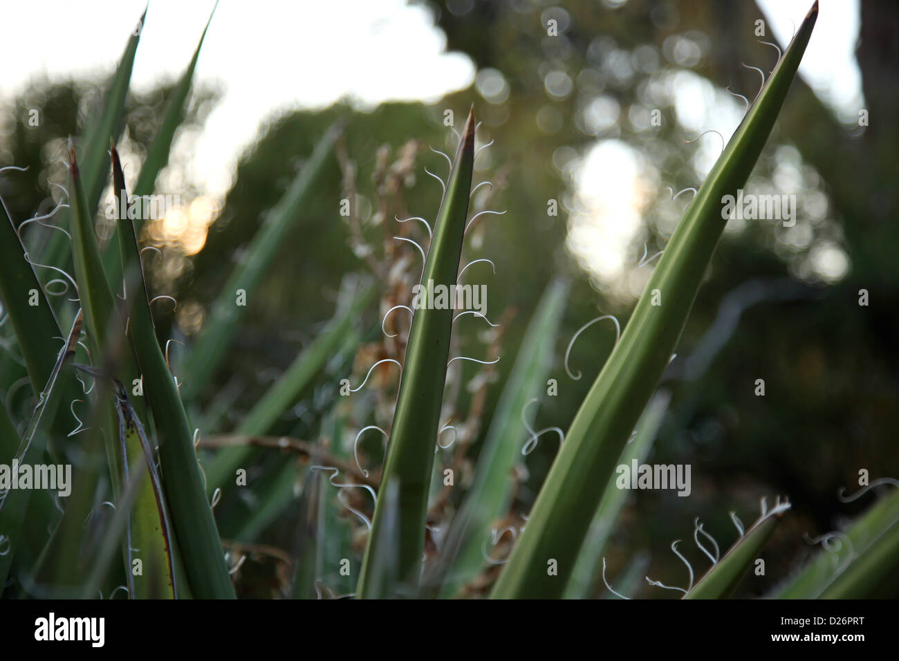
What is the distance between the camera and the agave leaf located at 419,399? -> 11.3 inches
